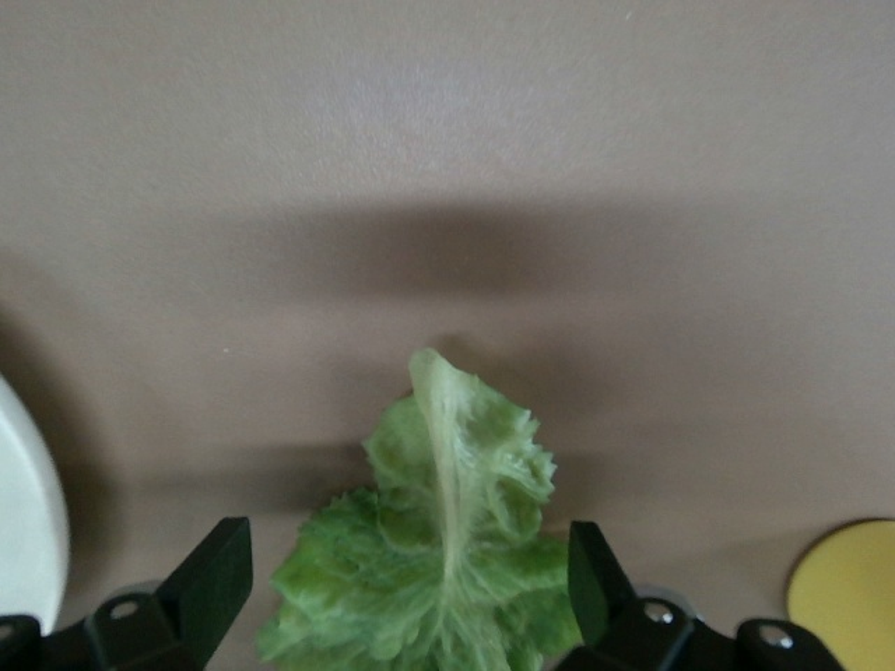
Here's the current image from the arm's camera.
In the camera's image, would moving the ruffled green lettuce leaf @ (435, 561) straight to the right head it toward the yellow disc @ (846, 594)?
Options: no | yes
yes
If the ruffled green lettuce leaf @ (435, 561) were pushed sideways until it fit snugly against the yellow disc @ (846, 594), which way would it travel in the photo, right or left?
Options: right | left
right
